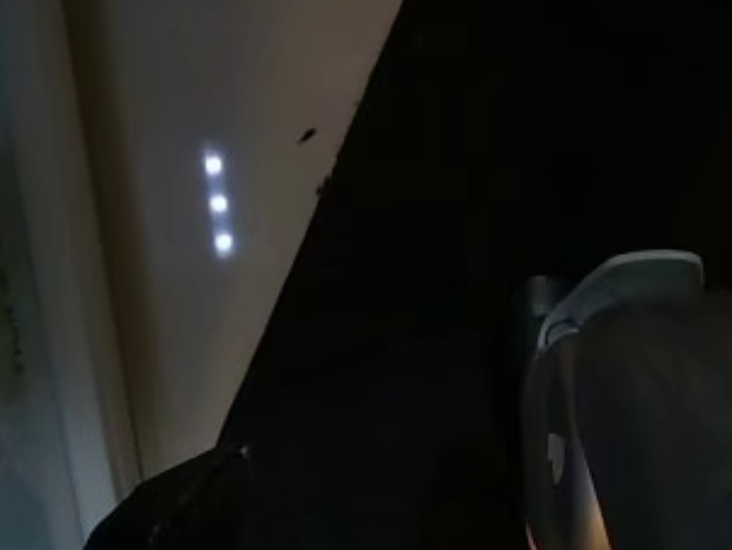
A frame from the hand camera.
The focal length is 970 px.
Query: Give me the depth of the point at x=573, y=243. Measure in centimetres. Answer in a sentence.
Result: The point at x=573, y=243 appears at a camera distance of 59.7 cm.
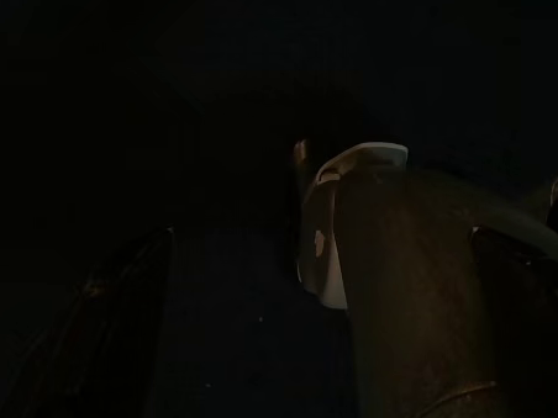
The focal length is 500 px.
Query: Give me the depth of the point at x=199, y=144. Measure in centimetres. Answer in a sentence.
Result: The point at x=199, y=144 appears at a camera distance of 56.4 cm.
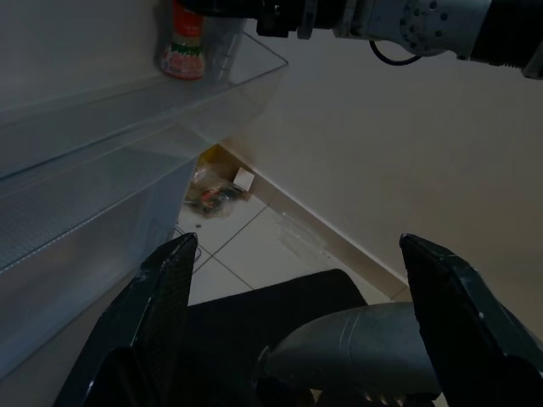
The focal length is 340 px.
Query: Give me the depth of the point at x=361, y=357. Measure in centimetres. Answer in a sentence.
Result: The point at x=361, y=357 appears at a camera distance of 35.8 cm.
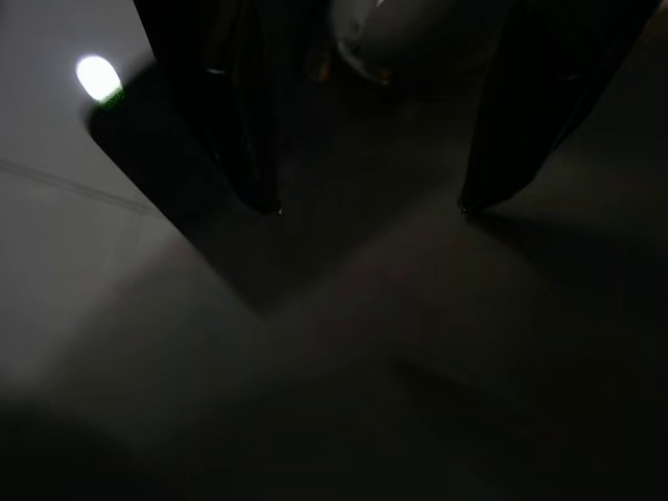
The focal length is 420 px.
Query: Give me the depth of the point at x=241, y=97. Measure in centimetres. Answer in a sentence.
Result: The point at x=241, y=97 appears at a camera distance of 7.1 cm.
